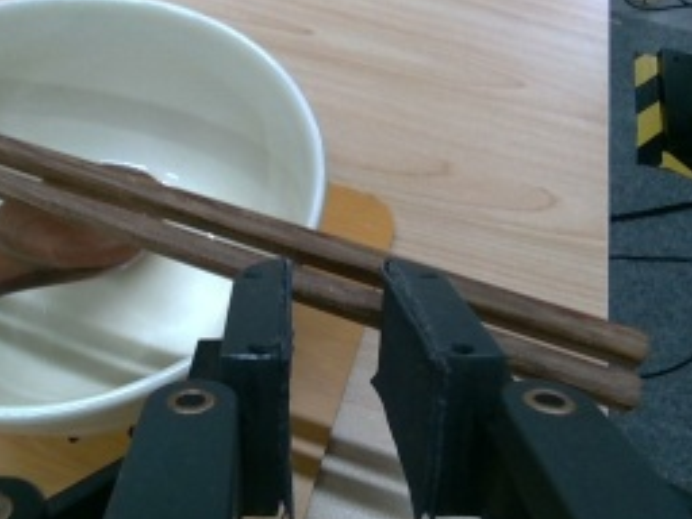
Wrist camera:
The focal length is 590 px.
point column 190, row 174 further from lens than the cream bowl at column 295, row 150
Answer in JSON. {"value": true}
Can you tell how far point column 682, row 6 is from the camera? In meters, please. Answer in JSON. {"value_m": 1.443}
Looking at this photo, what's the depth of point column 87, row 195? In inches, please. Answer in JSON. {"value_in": 4.6}
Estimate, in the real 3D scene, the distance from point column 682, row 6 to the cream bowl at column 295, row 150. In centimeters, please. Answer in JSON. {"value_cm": 161.1}
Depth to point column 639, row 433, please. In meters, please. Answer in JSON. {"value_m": 0.863}
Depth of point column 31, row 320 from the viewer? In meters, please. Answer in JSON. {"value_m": 0.170}
